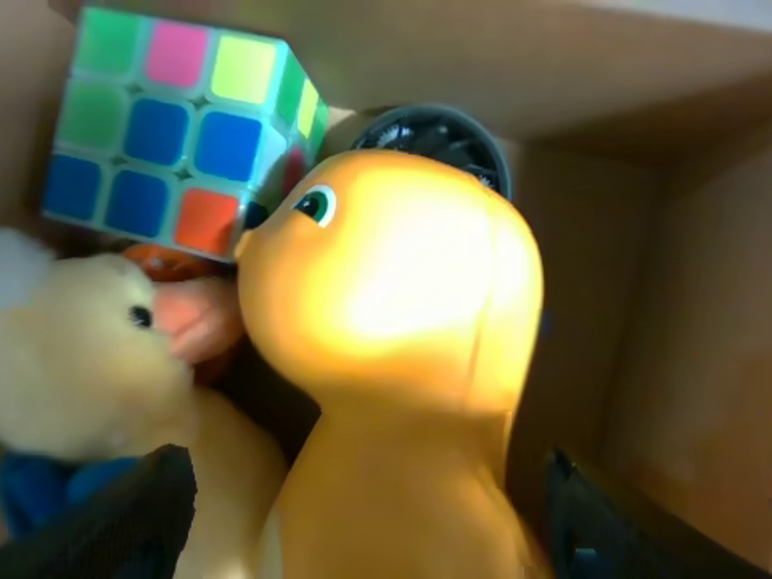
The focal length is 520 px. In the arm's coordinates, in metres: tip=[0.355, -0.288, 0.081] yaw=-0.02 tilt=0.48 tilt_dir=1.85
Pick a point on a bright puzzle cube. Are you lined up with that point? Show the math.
Bright puzzle cube: at (179, 137)
Where the gripper would land: (360, 463)
Gap right in the image ≈ -0.049 m
Gap up in the image ≈ 0.071 m
Image right, in the arm's axes = (cos(yaw), sin(yaw)) = (cos(-0.02), sin(-0.02)) = (1.000, -0.020)
Image up, in the arm's axes = (-sin(yaw), cos(yaw)) = (0.020, 1.000)
Move = gap right × image right + gap up × image up = -0.049 × (1.000, -0.020) + 0.071 × (0.020, 1.000) = (-0.048, 0.072) m
New position = tip + move = (0.355, -0.288) + (-0.048, 0.072) = (0.307, -0.216) m
Distance to move = √((-0.048)² + 0.072²) = 0.087 m
Lined up (within 0.02 m)? 0.087 ≥ 0.02, so no
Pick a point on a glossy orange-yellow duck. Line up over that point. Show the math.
Glossy orange-yellow duck: at (404, 322)
Where the gripper would land: (360, 463)
Gap right in the image ≈ 0.008 m
Gap up in the image ≈ 0.028 m
Image right, in the arm's axes = (cos(yaw), sin(yaw)) = (cos(-0.02), sin(-0.02)) = (1.000, -0.020)
Image up, in the arm's axes = (-sin(yaw), cos(yaw)) = (0.020, 1.000)
Move = gap right × image right + gap up × image up = 0.008 × (1.000, -0.020) + 0.028 × (0.020, 1.000) = (0.009, 0.028) m
New position = tip + move = (0.355, -0.288) + (0.009, 0.028) = (0.364, -0.260) m
Distance to move = √(0.009² + 0.028²) = 0.029 m
Lined up already (within 0.02 m)? 0.029 ≥ 0.02, so no
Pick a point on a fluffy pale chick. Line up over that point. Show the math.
Fluffy pale chick: at (60, 354)
Where the gripper would land: (360, 463)
Gap right in the image ≈ -0.071 m
Gap up in the image ≈ 0.019 m
Image right, in the arm's axes = (cos(yaw), sin(yaw)) = (cos(-0.02), sin(-0.02)) = (1.000, -0.020)
Image up, in the arm's axes = (-sin(yaw), cos(yaw)) = (0.020, 1.000)
Move = gap right × image right + gap up × image up = -0.071 × (1.000, -0.020) + 0.019 × (0.020, 1.000) = (-0.071, 0.020) m
New position = tip + move = (0.355, -0.288) + (-0.071, 0.020) = (0.284, -0.268) m
Distance to move = √((-0.071)² + 0.020²) = 0.074 m
Lined up already (within 0.02 m)? 0.074 ≥ 0.02, so no
